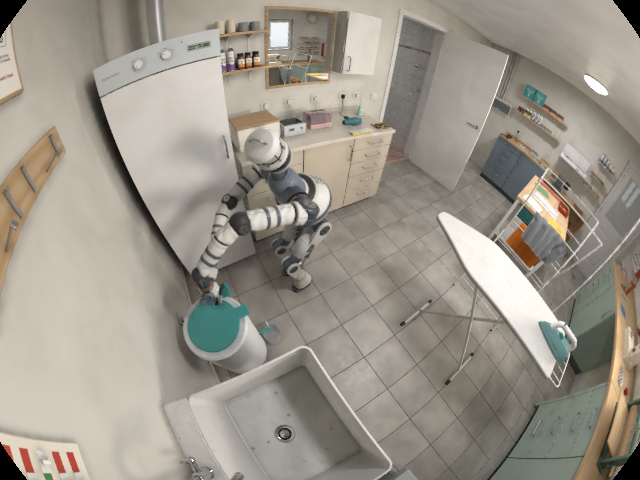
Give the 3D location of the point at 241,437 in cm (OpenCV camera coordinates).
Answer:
(-34.4, 86.5, 69.2)

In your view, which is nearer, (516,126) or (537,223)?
(537,223)

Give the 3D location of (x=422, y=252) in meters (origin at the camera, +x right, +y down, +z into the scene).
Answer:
(1.017, 0.124, 2.107)

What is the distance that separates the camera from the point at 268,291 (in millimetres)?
1759

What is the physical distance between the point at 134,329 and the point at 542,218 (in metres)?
2.300

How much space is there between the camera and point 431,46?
6.421 ft

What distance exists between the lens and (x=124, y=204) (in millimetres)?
913

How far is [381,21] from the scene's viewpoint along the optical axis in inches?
49.47

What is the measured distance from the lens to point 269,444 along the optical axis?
0.689 m

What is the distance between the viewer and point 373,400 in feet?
4.164

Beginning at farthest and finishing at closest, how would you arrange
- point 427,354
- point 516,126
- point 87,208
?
point 516,126 → point 427,354 → point 87,208

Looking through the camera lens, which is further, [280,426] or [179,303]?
[179,303]

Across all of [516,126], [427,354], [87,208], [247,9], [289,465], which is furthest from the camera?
[516,126]

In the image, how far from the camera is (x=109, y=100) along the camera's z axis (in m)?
0.555

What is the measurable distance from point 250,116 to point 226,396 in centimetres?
166.2

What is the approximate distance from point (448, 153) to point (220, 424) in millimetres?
3434

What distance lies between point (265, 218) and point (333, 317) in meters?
1.120

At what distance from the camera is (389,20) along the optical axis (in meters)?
1.389

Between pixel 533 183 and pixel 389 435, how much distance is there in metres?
2.895

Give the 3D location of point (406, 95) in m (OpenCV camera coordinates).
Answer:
(1.281, -2.140, 2.741)

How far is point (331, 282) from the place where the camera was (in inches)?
72.85

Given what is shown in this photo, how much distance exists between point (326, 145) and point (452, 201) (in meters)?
2.058
